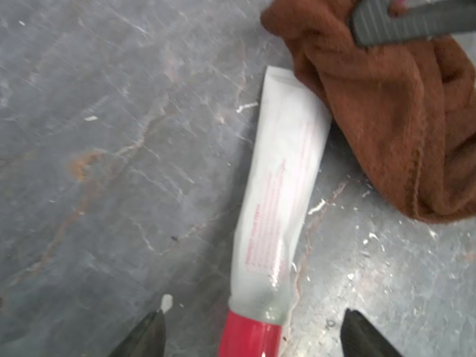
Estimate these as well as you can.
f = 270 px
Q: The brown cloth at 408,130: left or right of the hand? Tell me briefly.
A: Right, as far as I can tell.
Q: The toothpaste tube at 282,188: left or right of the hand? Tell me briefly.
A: Right, as far as I can tell.
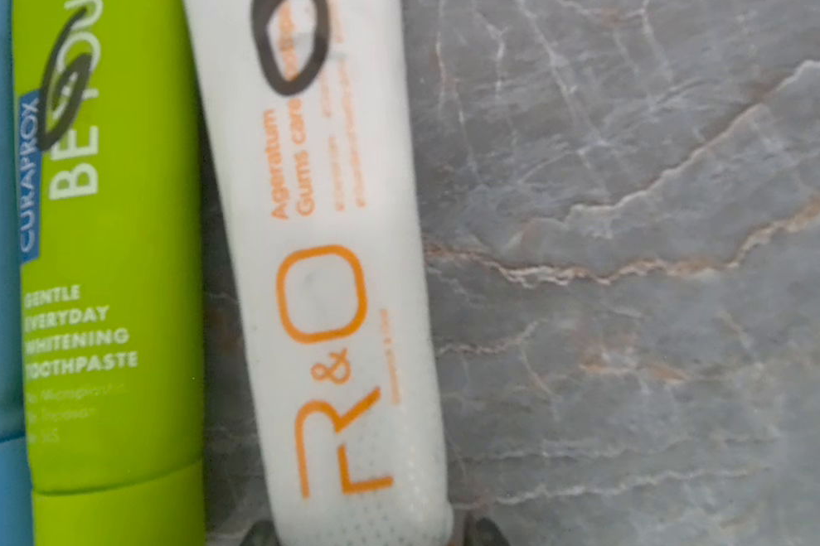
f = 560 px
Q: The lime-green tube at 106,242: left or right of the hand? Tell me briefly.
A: Left, as far as I can tell.
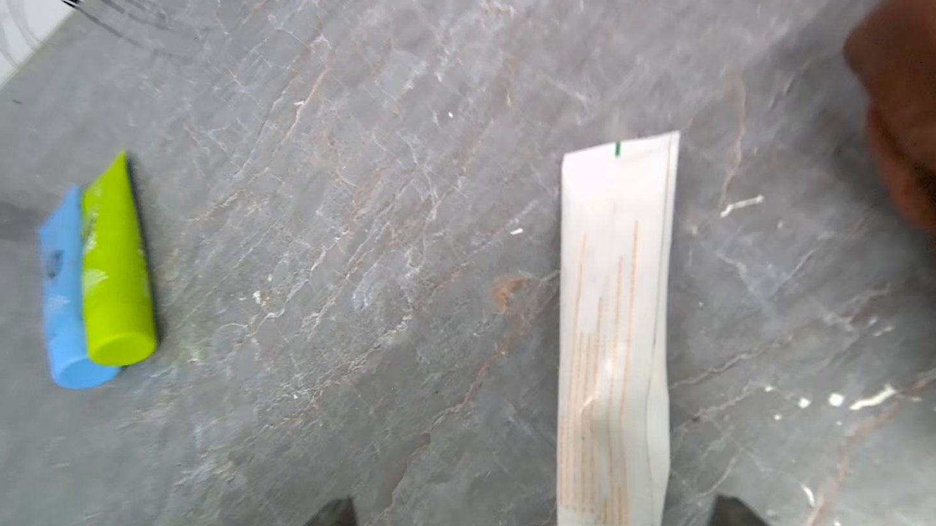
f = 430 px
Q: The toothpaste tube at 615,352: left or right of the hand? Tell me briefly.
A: Right, as far as I can tell.
